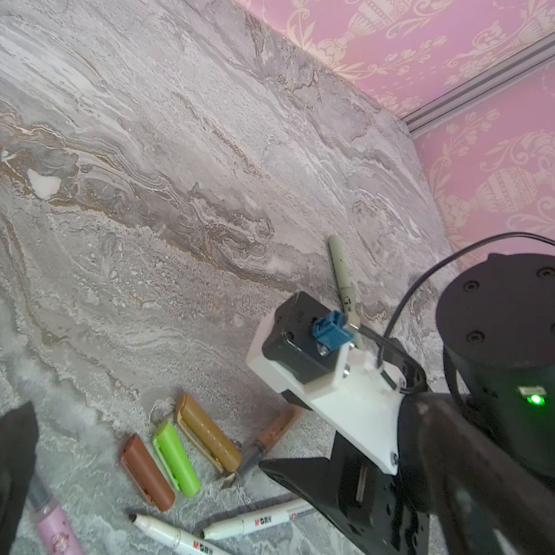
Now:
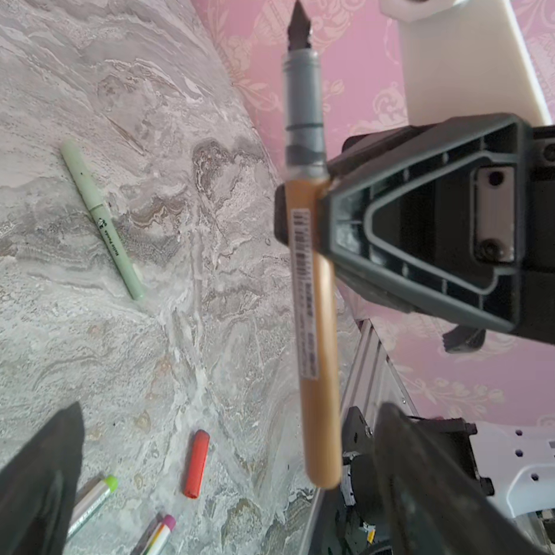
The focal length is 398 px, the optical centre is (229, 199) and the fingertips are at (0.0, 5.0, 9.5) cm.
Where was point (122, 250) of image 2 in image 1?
[358, 326]
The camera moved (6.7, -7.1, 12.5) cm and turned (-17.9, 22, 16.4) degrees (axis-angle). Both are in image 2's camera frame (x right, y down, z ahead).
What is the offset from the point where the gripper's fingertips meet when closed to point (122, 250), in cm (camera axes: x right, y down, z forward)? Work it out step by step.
Same point in image 1: (358, 326)
Lens distortion: small
With the camera's turn undone = (358, 326) rotated by (17.9, -22, -16.4) degrees = (210, 178)
Parallax in x = 210 − 122 = 88 px
Pixels from centre = 210 − 229 = -19 px
Depth = (focal length × move right − pixels from centre × move ahead) / parallax = (398 × 6.7 − (-19) × 12.5) / 88 = (2666.6 − (-237.5)) / 88 = 2904.1 / 88 = 33.0 cm
Right of the camera ≈ -8.9 cm
Down from the camera ≈ 4.0 cm
From the fingertips = (right, down, depth) − fingertips = (-8.9, 4.0, 33.0) − (0.0, 5.0, 9.5) = (-8.9, -1.0, 23.5) cm
Between the fingers? no
